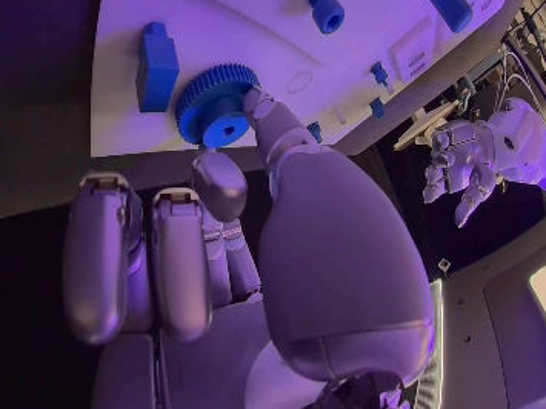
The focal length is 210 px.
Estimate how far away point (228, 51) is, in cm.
10.4
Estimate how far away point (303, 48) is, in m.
0.110
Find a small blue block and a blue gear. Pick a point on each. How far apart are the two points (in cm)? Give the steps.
Small blue block: at (159, 65), depth ≈ 6.5 cm
Blue gear: at (216, 105), depth ≈ 12.3 cm
Gap across the image ≈ 0.9 cm
Depth gap = 12.3 - 6.5 = 5.8 cm
Distance = √(gap across the image² + depth gap²) = √(0.9² + 5.8²) = 5.9 cm
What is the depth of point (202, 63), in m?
0.103
